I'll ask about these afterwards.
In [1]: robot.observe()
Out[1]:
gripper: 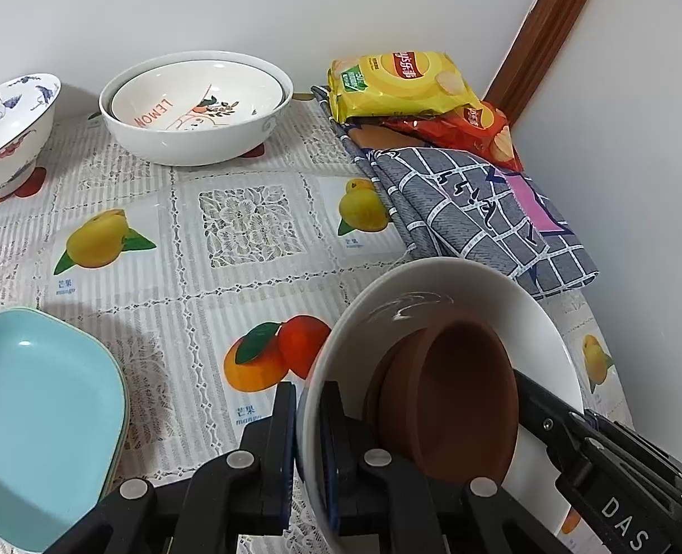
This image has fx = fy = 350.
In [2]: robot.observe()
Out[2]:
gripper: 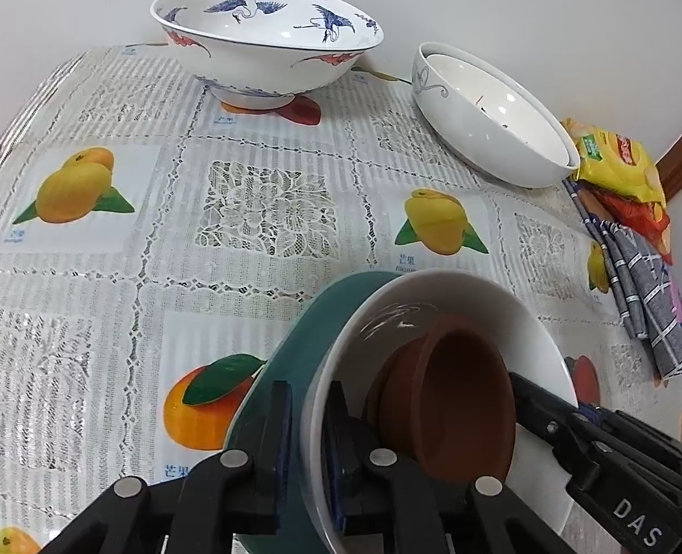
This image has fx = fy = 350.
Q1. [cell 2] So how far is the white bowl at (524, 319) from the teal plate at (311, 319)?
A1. 3.6 inches

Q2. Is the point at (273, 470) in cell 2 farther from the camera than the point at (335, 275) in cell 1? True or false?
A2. false

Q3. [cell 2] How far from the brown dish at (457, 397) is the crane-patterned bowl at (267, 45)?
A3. 8.1 inches

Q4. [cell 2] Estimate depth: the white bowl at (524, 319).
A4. 5.3 inches

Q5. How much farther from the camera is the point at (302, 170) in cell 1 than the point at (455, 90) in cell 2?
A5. 4.3 inches

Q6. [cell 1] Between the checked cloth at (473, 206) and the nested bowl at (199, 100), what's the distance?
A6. 13.3 inches

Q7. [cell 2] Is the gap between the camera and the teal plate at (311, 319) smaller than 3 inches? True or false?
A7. false

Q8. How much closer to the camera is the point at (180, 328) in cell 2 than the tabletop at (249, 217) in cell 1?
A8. 5.5 inches

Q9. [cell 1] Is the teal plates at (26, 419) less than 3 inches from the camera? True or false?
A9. false

